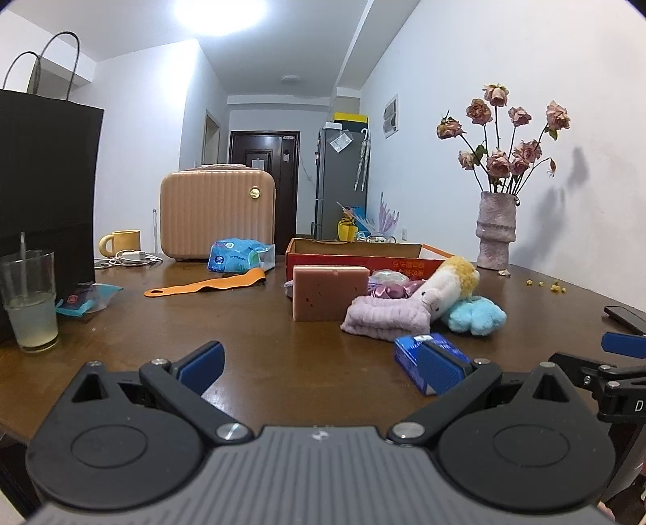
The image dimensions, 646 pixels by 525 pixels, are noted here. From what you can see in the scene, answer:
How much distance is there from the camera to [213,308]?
1.384ft

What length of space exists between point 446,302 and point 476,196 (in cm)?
112.3

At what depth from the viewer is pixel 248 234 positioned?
73.5 cm

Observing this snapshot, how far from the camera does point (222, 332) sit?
344mm

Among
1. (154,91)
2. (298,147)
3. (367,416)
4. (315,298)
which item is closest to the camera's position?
(367,416)

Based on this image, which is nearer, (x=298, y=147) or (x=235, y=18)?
(x=235, y=18)

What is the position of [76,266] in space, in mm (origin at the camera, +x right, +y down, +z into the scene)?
(-390, -5, 362)

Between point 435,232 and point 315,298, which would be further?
point 435,232

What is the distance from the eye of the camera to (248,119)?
453.1cm

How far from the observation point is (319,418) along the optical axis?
205 millimetres

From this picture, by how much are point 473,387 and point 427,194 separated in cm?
190.4

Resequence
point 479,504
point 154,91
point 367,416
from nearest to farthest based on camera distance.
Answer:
point 479,504, point 367,416, point 154,91

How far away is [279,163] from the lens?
15.666 ft

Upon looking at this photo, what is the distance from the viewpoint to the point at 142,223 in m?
2.647

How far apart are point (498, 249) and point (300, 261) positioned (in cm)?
65.6

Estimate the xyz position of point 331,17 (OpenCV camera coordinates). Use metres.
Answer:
(0.088, -2.354, 2.092)

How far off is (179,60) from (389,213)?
2.699 metres

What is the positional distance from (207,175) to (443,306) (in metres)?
0.617

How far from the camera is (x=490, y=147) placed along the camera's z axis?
1094mm

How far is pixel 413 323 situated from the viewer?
1.053ft

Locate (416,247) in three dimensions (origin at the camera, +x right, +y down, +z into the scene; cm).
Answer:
(23.5, -5.6, 72.8)

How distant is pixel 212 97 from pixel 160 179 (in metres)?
1.614

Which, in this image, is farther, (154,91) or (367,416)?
(154,91)
